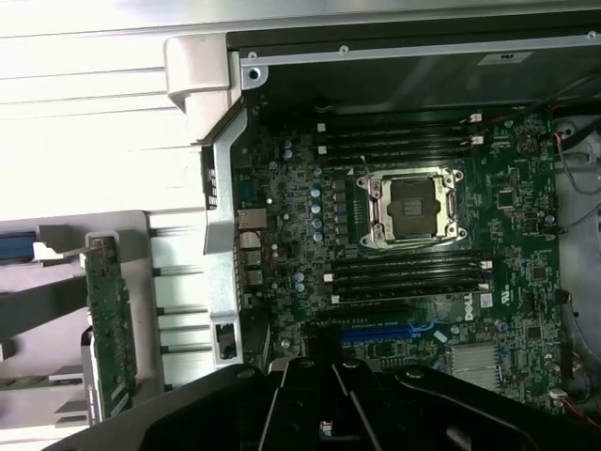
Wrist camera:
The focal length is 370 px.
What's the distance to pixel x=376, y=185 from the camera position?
34.8 cm.

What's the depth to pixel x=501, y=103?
34.3 cm.

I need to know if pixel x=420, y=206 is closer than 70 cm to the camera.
Yes.

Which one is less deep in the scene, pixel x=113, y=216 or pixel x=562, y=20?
Pixel x=562, y=20.

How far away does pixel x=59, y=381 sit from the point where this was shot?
34.2 cm.

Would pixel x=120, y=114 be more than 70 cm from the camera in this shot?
No.

